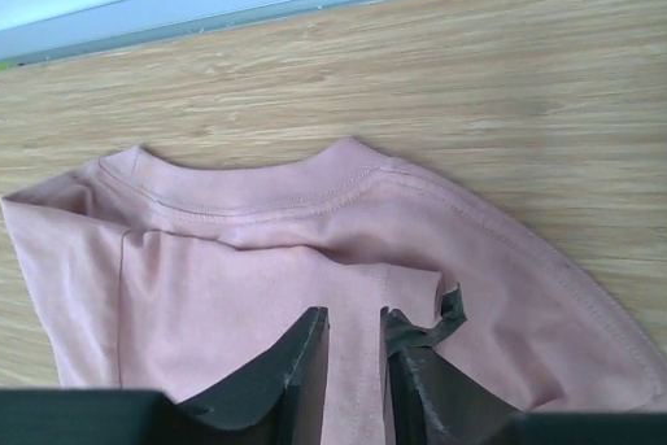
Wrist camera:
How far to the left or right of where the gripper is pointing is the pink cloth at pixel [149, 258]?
Something like 4.2 inches to the left.
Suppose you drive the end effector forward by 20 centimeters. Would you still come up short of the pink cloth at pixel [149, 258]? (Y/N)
N.
